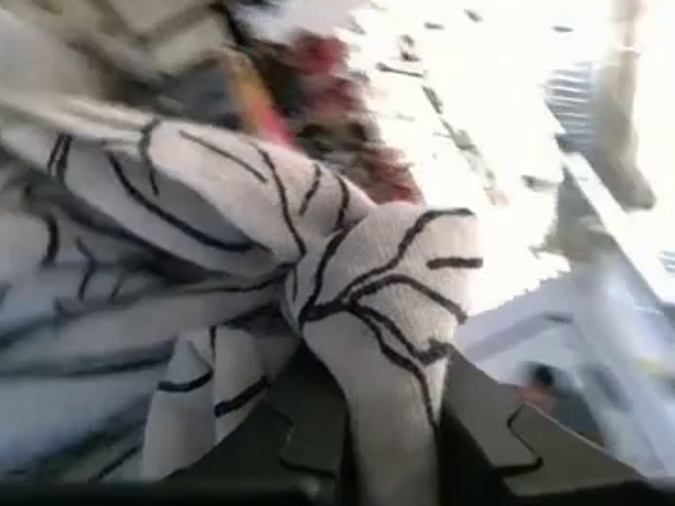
Query: What's the distance from my viewpoint to the surface at column 472, row 115?
Result: 13 ft.
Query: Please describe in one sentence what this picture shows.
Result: A piece of white fabric with black branching lines is bunched up at the dark jaws of a gripper, in front of a blurred, brightly lit background.
Query: I need the depth offset of the surface at column 444, row 158 relative to the patterned garment @ column 382, row 343, please.
Result: 12 ft.
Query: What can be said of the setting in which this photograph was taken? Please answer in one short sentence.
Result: The setting is a cluttered, brightly lit area that is too blurred to identify with certainty.
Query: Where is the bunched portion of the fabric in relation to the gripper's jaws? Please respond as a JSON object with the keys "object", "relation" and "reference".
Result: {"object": "bunched portion of the fabric", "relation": "between", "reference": "gripper jaws"}
